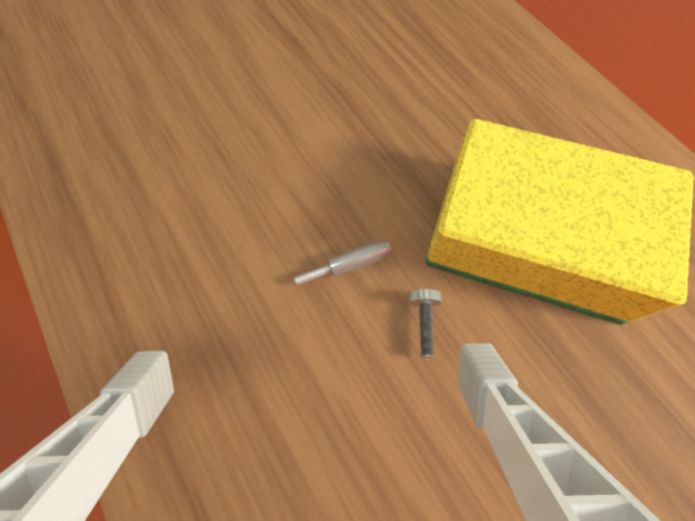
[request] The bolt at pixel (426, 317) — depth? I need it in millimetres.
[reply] Around 172 millimeters
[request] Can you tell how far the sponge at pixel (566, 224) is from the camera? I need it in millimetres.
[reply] Around 153 millimeters
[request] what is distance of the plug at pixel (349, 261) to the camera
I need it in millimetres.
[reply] Around 183 millimeters
